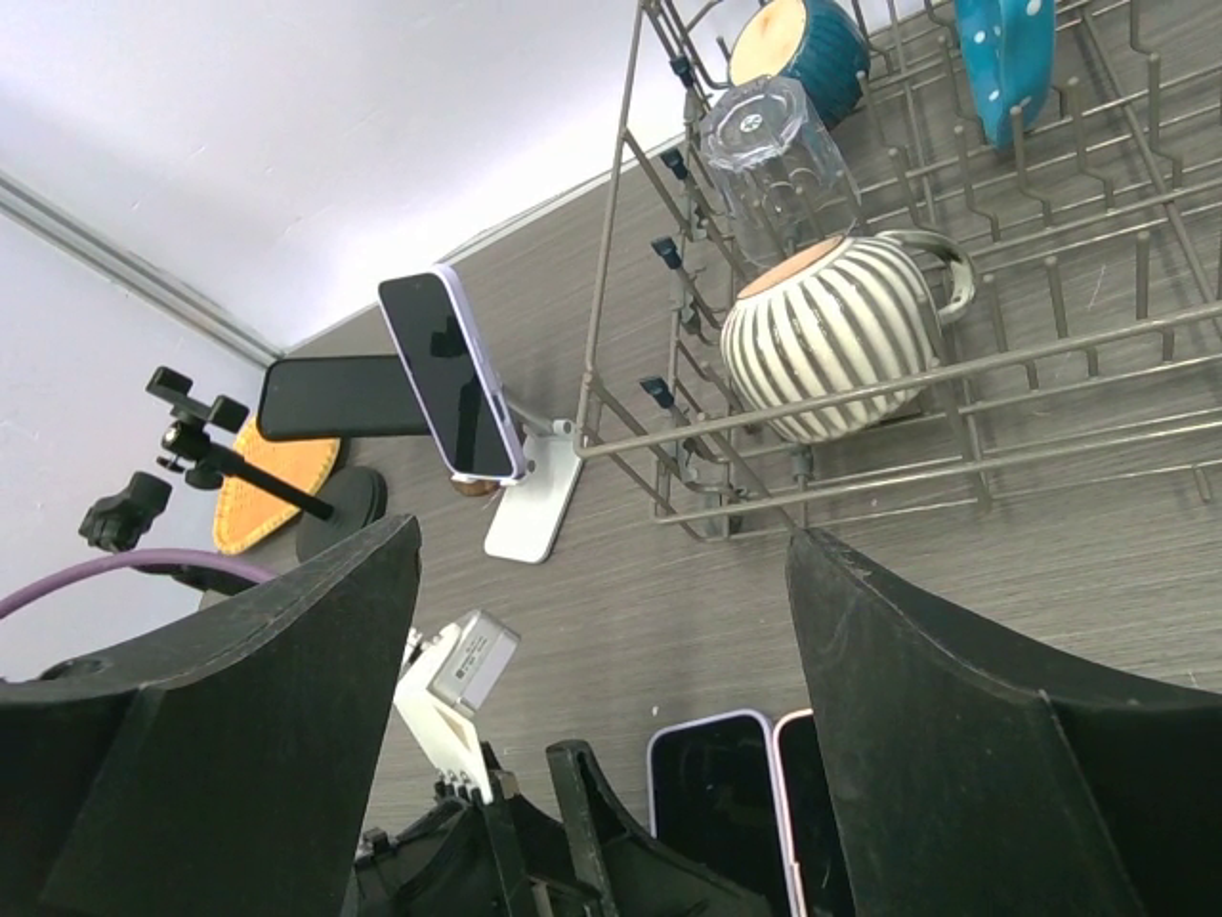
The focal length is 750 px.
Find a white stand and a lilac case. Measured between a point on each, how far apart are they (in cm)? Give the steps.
White stand: at (531, 507), depth ≈ 56.1 cm
Lilac case: at (443, 272), depth ≈ 45.1 cm
Difference in the image plane ≈ 15.5 cm
Depth difference = 56.1 - 45.1 = 11.0 cm
Total distance = √(difference in the image plane² + depth difference²) = √(15.5² + 11.0²) = 19.0 cm
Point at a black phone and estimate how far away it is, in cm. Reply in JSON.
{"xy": [829, 877], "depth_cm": 33.1}
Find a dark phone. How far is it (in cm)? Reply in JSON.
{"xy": [316, 396], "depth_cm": 55.6}
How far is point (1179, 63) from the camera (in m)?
0.432
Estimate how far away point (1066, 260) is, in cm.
41.4
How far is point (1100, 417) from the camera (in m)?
0.368
